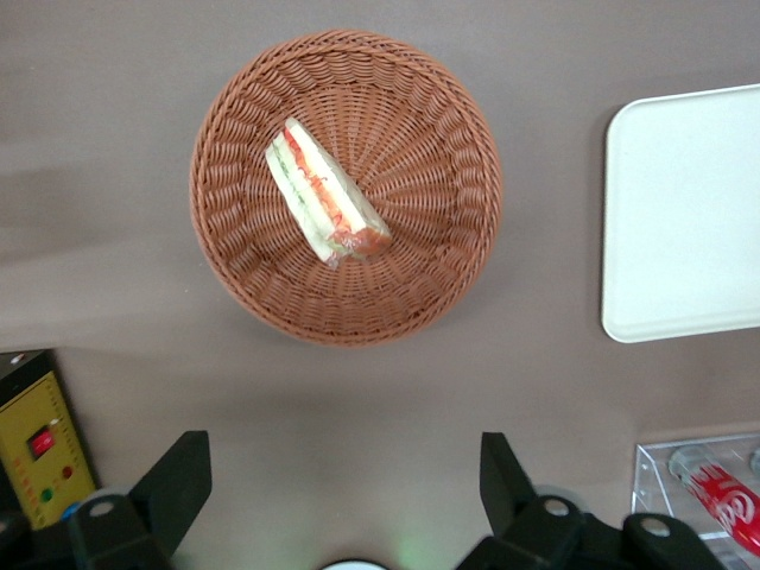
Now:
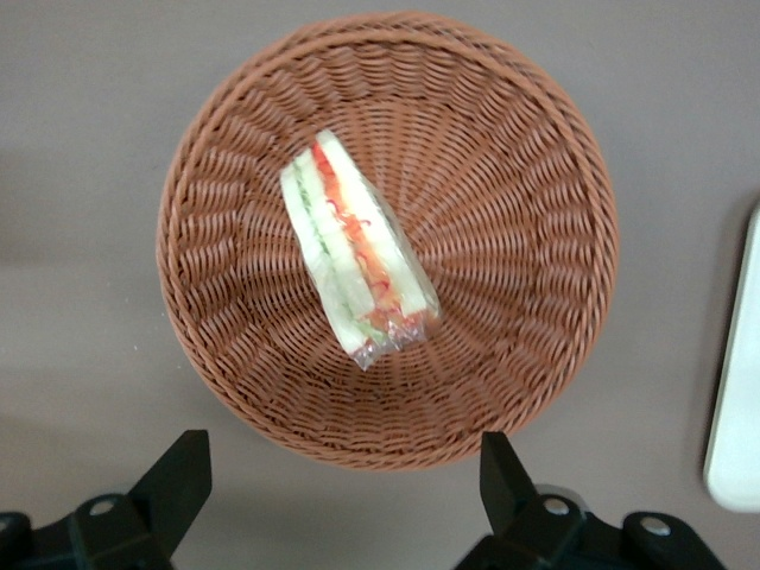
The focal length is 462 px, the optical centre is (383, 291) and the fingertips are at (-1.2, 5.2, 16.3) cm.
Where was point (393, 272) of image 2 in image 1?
[344, 208]
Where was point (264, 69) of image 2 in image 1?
[242, 84]
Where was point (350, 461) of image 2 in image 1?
[345, 342]
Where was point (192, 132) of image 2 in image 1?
[202, 134]
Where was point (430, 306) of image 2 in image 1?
[372, 226]
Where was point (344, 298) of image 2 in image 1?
[317, 228]
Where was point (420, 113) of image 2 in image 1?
[354, 93]
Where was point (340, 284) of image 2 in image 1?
[313, 220]
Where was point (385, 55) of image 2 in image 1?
[321, 60]
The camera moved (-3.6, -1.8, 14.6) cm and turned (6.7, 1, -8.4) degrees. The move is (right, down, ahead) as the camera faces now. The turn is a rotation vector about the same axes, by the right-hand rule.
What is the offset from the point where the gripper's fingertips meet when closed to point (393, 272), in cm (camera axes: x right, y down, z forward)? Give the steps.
Match in image 1: (344, 208)
Lens distortion: small
Without the rotation = (344, 208) rotated by (-6.7, -1, 8.4) degrees = (345, 257)
Shift in x = 345 - 393 = -48 px
Pixels from centre = 345 - 383 = -38 px
Depth = (focal length × move right - pixels from centre × move ahead) / shift = (462 × (-3.6) - (-38) × 14.6) / (-48) = (-1663.2 - (-554.8)) / (-48) = -1108.4 / (-48) = 23.1 cm
Right of the camera = (x - centre x) × depth / focal length = (393 - 383) × 23.1 / 462 = 0.5 cm
Down from the camera = (y - centre y) × depth / focal length = (272 - 291) × 23.1 / 462 = -1.0 cm
Offset = (right, down, depth) - fingertips = (0.5, -1.0, 23.1) - (-1.2, 5.2, 16.3) = (1.7, -6.2, 6.8) cm
Between the fingers? no
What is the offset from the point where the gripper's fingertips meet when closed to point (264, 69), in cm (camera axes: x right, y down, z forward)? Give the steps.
Match in image 1: (242, 84)
Lens distortion: small
Without the rotation = (242, 84) rotated by (-6.7, -1, 8.4) degrees = (267, 127)
Shift in y = 127 - 69 = 58 px
Pixels from centre = 127 - 291 = -164 px
Depth = (focal length × move down - pixels from centre × move ahead) / shift = (462 × (-1.8) - (-164) × 14.6) / 58 = (-831.6 - (-2394.4)) / 58 = 1562.8 / 58 = 26.9 cm
Right of the camera = (x - centre x) × depth / focal length = (264 - 383) × 26.9 / 462 = -6.9 cm
Down from the camera = (y - centre y) × depth / focal length = (69 - 291) × 26.9 / 462 = -12.9 cm
Offset = (right, down, depth) - fingertips = (-6.9, -12.9, 26.9) - (-1.2, 5.2, 16.3) = (-5.7, -18.1, 10.6) cm
Between the fingers? no
